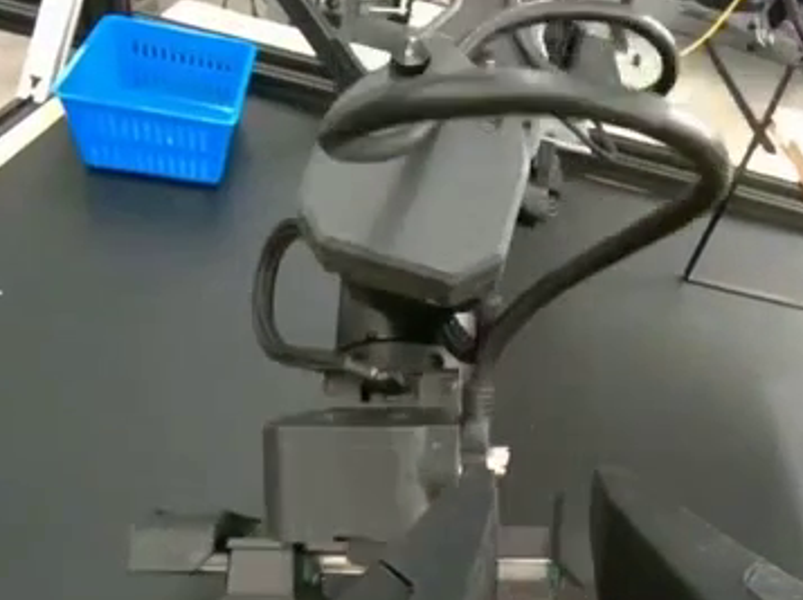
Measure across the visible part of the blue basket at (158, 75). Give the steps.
True size ≈ 13.7 cm
Edges: (61, 80), (236, 119)
Size in the image = √((236 − 61)² + (119 − 80)²) = 179 px
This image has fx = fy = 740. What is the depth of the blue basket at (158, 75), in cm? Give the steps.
Distance = focal length × true size ÷ size in the image = 740 × 13.7 ÷ 179 = 56.6 cm
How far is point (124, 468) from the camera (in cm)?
33.9
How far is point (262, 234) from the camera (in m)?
0.50
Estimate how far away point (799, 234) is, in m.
0.72
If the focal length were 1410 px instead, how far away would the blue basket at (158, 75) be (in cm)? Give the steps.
Distance = focal length × true size ÷ size in the image = 1410 × 13.7 ÷ 179 = 107.9 cm
